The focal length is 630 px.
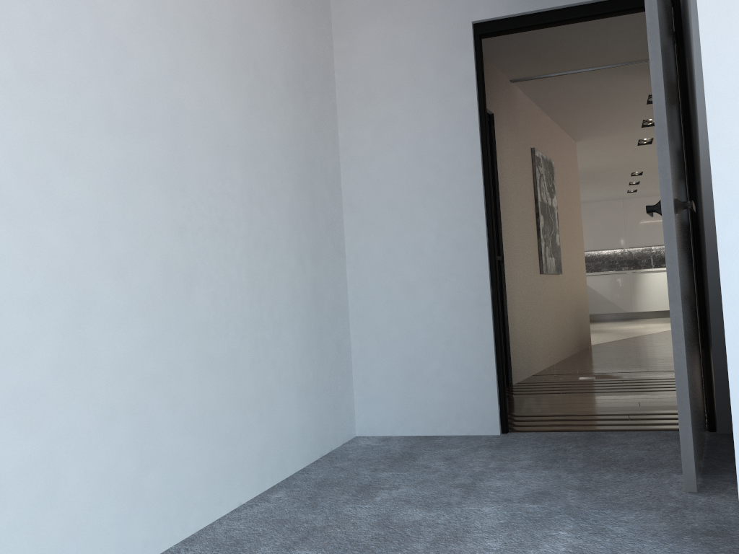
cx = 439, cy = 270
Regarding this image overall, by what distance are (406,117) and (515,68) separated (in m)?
2.13

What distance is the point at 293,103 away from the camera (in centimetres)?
292

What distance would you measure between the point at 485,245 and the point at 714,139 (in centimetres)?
172

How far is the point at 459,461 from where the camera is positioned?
2698mm

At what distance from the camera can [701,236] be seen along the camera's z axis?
111 inches

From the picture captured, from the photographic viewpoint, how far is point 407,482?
2.43 m

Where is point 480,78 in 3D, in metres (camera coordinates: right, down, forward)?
(0.21, -0.98, 3.24)

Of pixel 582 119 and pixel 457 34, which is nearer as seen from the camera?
pixel 457 34

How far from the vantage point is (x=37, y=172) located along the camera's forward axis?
1.56 metres

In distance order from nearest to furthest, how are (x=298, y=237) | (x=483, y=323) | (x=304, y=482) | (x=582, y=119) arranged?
(x=304, y=482), (x=298, y=237), (x=483, y=323), (x=582, y=119)

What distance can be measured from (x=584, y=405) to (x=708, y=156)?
2.02 m

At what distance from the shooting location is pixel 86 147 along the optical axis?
1716mm

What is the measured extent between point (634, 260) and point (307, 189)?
11.5 metres

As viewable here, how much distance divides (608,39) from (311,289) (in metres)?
3.05

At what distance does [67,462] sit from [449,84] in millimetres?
2415

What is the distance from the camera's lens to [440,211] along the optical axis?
10.7 ft

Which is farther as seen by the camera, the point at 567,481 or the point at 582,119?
the point at 582,119

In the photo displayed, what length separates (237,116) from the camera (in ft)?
8.06

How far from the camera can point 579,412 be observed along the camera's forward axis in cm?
358

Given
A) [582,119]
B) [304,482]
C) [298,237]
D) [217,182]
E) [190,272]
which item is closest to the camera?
[190,272]

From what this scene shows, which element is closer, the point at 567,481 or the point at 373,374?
the point at 567,481

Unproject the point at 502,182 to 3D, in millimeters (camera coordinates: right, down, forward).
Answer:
(498, -695, 4982)

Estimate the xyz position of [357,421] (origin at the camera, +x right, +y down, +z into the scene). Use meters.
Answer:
(-0.43, 0.79, 3.34)
